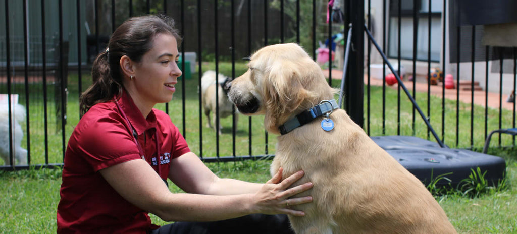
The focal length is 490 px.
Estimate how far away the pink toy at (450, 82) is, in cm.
1140.6
